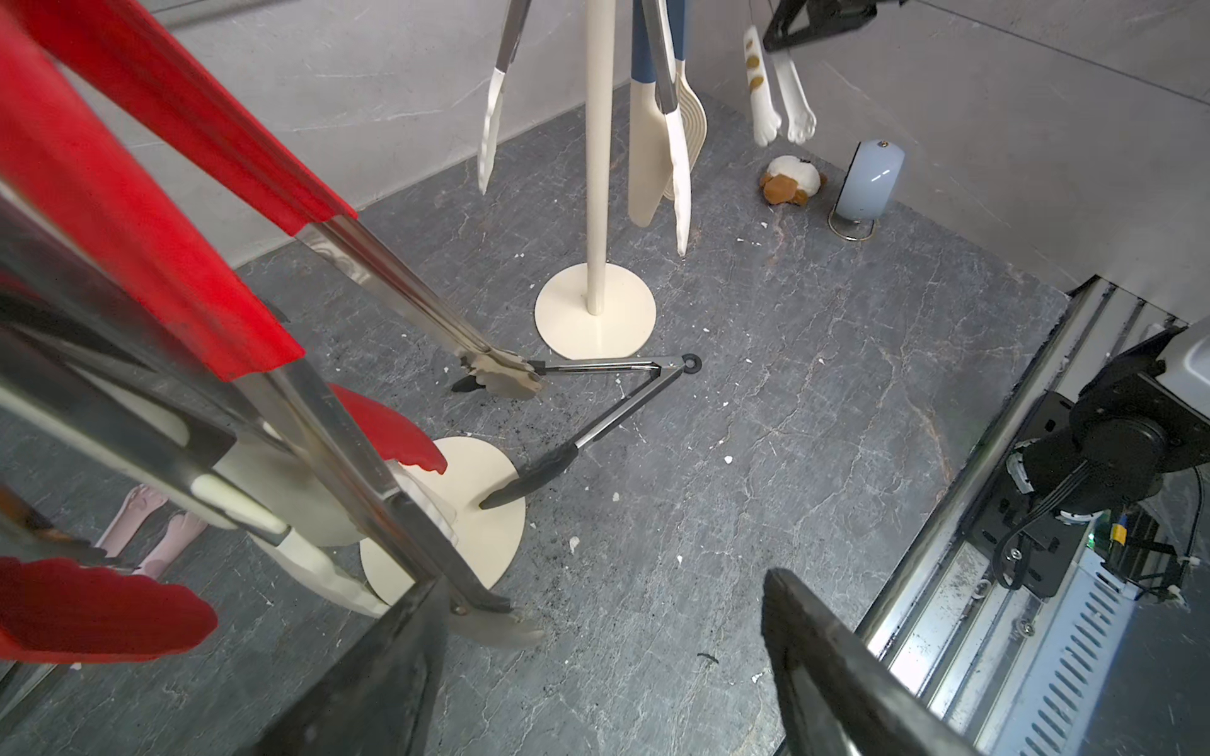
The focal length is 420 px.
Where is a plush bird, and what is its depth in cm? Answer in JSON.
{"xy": [791, 179], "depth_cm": 57.6}
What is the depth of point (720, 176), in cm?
62.7
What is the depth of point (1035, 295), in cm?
50.9
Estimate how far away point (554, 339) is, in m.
0.469
